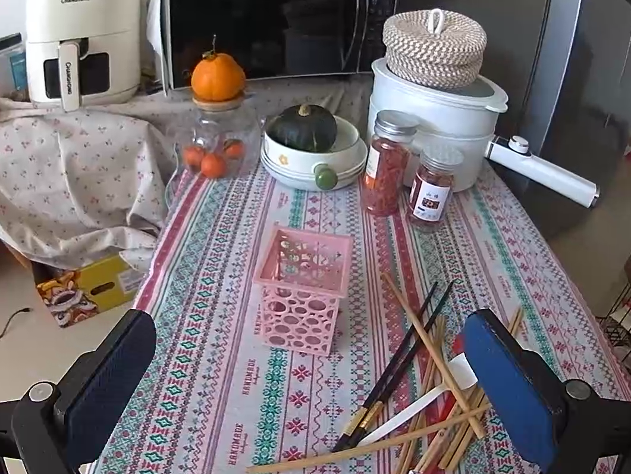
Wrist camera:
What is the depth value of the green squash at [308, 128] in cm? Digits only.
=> 55.0
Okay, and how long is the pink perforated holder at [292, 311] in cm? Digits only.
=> 11.9
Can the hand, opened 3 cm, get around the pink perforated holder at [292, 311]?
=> Nope
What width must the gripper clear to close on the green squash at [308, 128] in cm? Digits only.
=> 11.0
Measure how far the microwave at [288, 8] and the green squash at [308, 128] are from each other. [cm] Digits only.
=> 25.1
